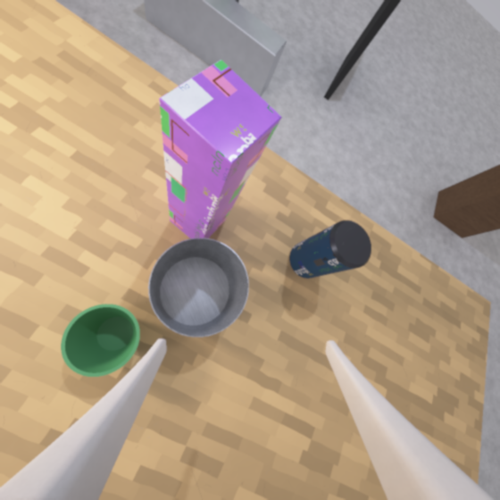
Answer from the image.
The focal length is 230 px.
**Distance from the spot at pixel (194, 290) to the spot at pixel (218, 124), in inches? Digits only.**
9

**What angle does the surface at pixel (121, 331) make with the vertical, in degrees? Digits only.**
90

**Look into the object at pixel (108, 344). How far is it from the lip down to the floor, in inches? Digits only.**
2

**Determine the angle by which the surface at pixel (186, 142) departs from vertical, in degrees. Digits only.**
0

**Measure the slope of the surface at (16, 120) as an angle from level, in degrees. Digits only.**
0

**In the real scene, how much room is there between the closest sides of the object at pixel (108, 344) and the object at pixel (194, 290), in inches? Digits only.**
1

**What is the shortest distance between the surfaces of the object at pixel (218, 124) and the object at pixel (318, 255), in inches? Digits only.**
5

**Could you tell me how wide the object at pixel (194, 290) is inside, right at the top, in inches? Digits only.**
4

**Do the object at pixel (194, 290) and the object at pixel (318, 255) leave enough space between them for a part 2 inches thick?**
yes

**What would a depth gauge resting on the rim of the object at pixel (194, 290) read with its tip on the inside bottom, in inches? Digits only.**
3

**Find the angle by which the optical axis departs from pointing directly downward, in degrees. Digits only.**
22

